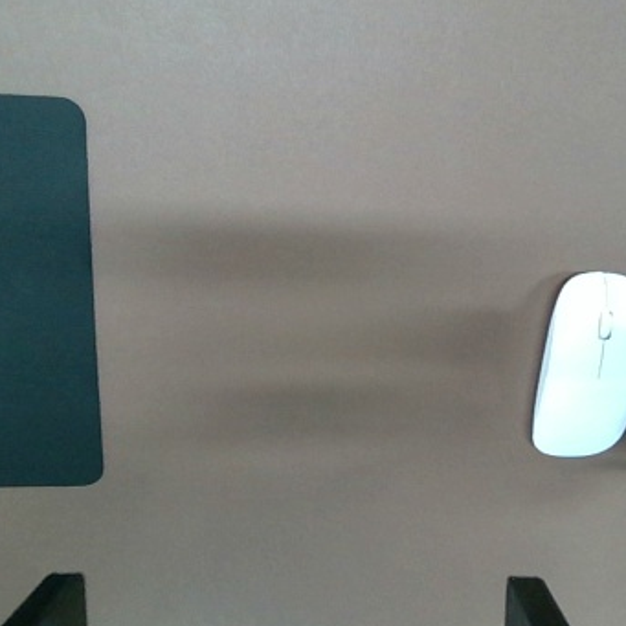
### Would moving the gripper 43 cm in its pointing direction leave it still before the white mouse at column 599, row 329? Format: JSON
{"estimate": false}

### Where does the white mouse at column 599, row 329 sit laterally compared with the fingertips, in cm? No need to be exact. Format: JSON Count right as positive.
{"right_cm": 15}

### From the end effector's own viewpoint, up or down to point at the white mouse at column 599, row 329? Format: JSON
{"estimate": "up"}

